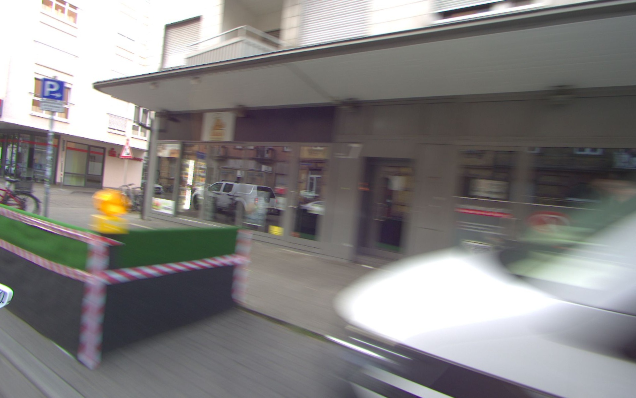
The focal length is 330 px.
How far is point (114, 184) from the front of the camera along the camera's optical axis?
24810mm

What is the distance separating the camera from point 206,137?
31.0 ft

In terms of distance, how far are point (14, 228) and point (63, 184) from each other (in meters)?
23.4

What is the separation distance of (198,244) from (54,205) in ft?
30.4

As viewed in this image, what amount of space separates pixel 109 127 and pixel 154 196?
49.2 feet

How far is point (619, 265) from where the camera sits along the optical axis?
3.74 ft

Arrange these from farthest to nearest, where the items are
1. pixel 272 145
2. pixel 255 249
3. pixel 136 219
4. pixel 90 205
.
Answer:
pixel 90 205, pixel 136 219, pixel 272 145, pixel 255 249

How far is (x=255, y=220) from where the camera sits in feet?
28.0

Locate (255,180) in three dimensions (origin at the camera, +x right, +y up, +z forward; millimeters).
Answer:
(-2900, 1199, 14905)

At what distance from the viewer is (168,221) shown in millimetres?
10234

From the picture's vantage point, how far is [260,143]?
8.39m

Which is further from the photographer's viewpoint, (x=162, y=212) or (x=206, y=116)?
(x=162, y=212)

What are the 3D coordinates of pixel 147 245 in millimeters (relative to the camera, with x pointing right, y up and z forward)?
(-3655, -777, 6953)

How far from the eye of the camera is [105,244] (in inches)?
262

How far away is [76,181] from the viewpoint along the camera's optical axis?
23.0 meters

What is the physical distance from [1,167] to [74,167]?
9.31 m

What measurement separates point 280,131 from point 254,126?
0.85 meters

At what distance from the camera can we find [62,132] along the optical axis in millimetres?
19642

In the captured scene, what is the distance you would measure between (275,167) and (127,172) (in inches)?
670

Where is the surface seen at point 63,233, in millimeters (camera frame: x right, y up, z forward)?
(-5640, -548, 7187)

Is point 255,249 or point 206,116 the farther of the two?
point 206,116

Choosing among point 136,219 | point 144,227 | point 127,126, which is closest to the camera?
point 144,227

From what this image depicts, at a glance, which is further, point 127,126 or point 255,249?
point 127,126
